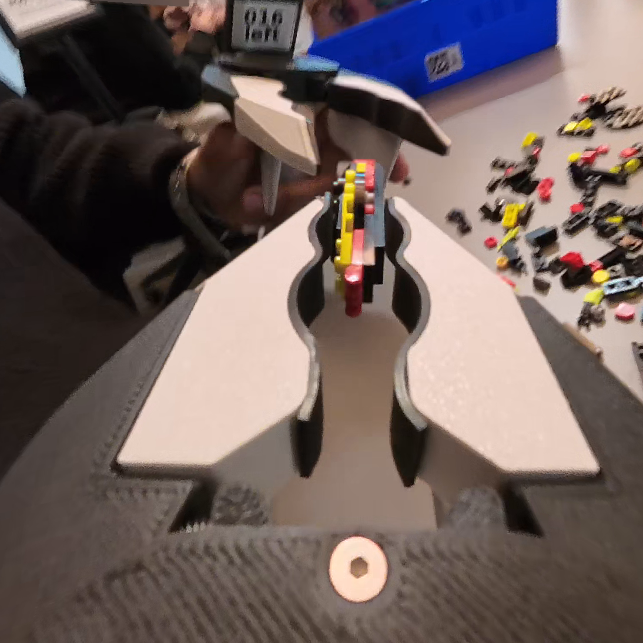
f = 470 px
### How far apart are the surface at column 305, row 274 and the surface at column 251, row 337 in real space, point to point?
20 mm.

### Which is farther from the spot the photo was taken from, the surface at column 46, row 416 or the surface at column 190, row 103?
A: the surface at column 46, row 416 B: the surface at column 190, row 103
B

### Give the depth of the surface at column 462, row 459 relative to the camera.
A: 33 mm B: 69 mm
B

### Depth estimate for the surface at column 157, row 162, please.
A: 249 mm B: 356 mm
B

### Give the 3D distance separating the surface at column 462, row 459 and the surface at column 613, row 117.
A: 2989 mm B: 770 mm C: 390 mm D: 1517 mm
C

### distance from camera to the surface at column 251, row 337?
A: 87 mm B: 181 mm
A

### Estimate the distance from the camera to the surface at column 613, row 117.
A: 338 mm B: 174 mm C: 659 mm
A

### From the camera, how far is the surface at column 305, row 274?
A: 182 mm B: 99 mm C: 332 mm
B

